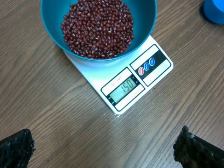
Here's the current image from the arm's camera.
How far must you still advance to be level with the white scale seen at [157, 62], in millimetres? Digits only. 214
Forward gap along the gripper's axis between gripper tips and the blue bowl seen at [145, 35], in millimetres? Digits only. 164
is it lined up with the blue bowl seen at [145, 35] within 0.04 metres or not No
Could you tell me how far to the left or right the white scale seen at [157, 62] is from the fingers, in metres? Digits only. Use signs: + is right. 0.097
